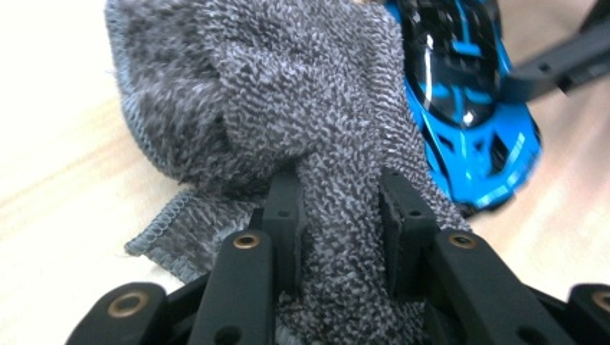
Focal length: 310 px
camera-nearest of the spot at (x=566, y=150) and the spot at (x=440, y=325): the spot at (x=440, y=325)
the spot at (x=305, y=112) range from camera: 84 millimeters
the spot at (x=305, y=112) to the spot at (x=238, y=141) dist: 20 millimeters
